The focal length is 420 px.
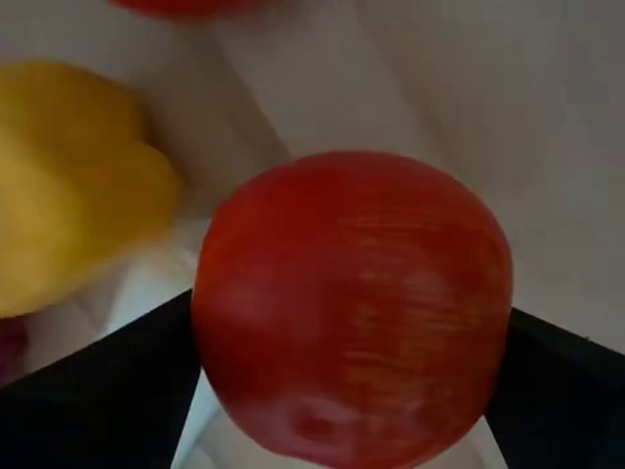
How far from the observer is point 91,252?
0.12m

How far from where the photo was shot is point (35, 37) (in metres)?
0.17

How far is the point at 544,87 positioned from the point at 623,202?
2.01 inches

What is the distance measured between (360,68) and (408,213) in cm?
10.0

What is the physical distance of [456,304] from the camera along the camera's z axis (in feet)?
0.23

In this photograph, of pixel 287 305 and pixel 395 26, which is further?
pixel 395 26

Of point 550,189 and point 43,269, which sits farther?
point 550,189

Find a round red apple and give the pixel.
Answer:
[354, 306]

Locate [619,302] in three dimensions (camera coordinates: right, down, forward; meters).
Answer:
(0.119, 0.027, 0.167)

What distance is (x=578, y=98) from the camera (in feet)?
0.47

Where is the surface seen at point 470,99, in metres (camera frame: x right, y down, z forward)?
(0.055, -0.047, 0.150)

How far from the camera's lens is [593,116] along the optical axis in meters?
0.15

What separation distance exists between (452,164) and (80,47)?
15.3 centimetres

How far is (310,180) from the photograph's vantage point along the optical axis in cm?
7.5

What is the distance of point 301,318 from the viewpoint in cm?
6.8

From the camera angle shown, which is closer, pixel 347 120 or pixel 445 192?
pixel 445 192

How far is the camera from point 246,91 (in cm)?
16.1
